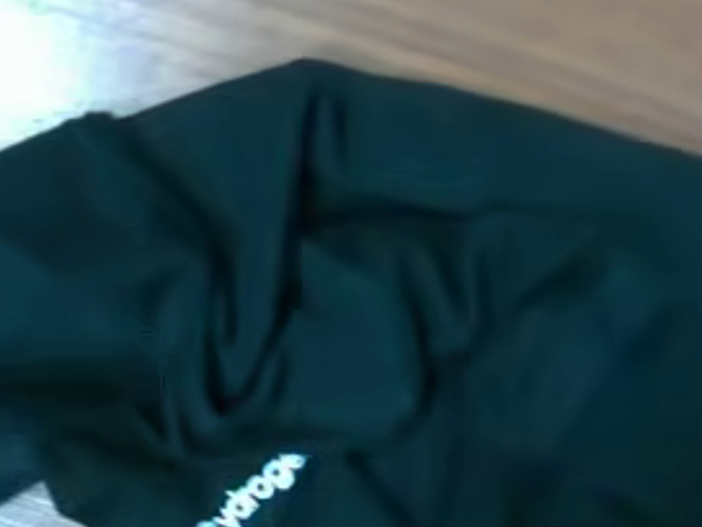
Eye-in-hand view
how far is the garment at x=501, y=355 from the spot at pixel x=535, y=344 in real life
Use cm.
1.4 centimetres
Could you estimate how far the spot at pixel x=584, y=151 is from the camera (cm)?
34.8 centimetres
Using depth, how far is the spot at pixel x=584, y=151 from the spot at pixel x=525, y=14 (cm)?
6.1 centimetres
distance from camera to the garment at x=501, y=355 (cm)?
34.8 centimetres
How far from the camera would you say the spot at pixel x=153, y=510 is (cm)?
33.6 centimetres
